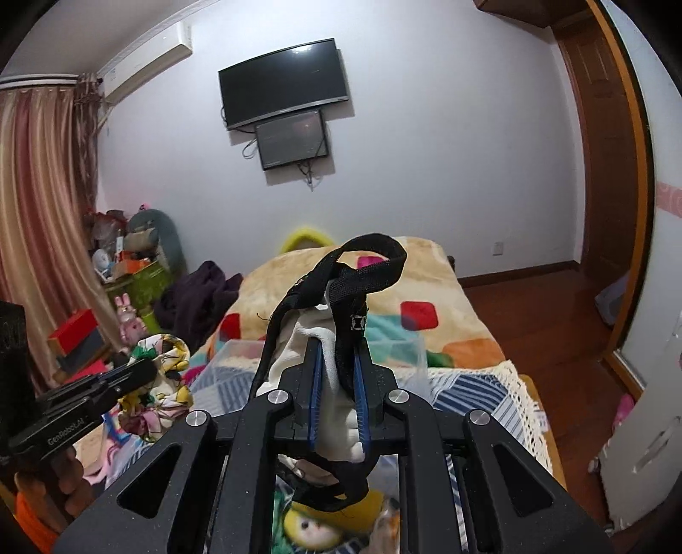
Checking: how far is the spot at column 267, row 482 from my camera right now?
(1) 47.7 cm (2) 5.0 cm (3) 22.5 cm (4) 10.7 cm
2
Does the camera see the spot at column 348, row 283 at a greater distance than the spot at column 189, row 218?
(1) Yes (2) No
2
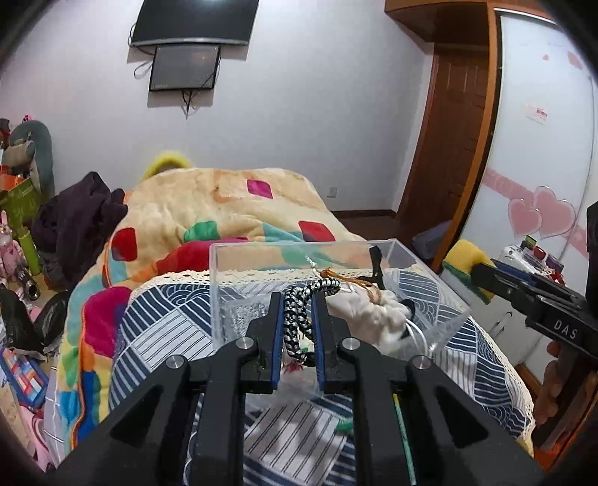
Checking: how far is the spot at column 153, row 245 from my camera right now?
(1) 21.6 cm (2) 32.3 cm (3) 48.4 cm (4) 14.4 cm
3
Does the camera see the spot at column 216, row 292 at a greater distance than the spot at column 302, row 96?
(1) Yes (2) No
2
